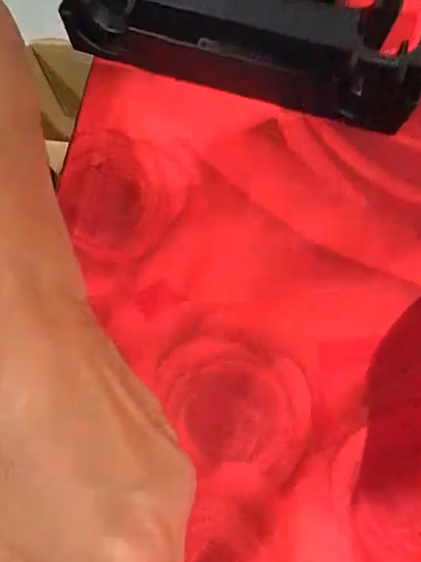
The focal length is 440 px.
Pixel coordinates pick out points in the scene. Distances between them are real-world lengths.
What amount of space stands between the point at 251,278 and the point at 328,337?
0.046 meters

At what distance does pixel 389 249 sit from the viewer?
0.226 m

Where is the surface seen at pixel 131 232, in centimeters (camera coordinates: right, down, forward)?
(-4.2, -2.5, 22.8)

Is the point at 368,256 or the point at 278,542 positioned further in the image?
the point at 368,256

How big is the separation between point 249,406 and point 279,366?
23mm

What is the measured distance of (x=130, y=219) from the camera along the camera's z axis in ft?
0.755

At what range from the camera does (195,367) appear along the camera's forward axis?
212 mm

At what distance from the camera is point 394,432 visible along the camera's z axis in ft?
0.666

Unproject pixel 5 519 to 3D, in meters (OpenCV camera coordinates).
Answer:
(-0.049, 0.057, 0.106)

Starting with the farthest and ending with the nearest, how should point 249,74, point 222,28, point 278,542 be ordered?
1. point 249,74
2. point 222,28
3. point 278,542

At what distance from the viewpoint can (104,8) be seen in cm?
22.8

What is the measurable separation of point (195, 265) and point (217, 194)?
0.133 ft

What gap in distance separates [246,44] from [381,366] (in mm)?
179

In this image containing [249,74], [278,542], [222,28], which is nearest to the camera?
[278,542]

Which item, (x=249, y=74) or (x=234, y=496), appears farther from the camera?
(x=249, y=74)

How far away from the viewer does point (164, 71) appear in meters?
0.254

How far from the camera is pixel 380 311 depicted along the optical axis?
220mm

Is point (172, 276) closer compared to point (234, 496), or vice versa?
point (234, 496)

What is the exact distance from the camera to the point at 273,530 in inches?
7.68

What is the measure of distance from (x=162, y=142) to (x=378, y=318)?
0.145 meters

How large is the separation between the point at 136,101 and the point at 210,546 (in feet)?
0.745

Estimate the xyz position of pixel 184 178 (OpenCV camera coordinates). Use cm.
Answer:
(-1.4, -5.5, 23.4)

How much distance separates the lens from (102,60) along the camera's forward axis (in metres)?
0.253
